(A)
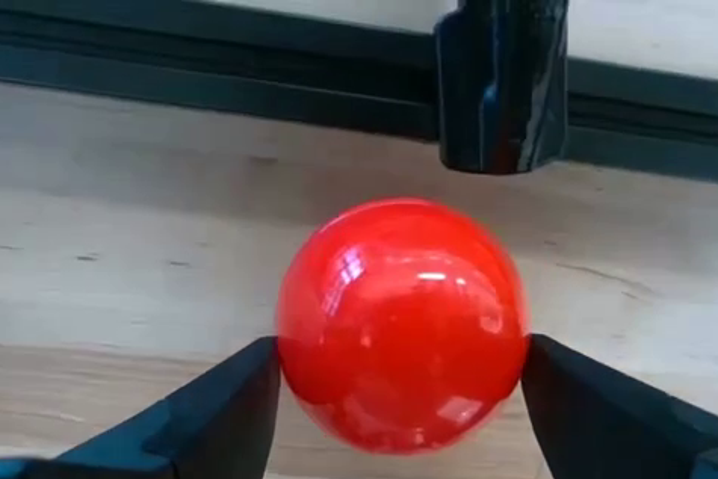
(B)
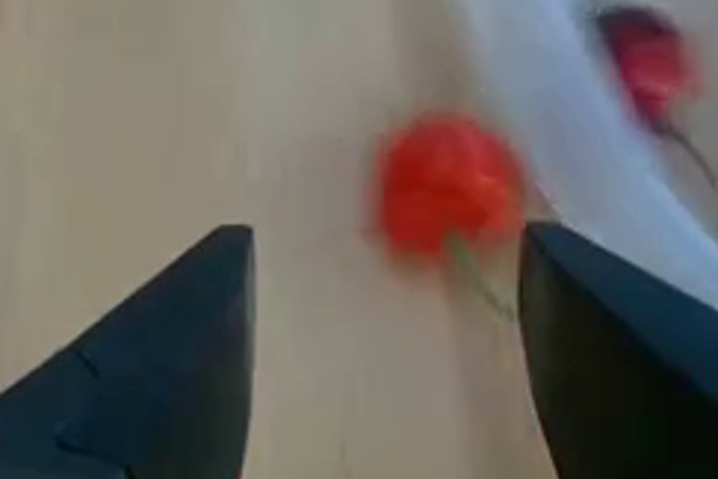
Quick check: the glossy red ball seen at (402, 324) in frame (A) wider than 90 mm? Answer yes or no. No
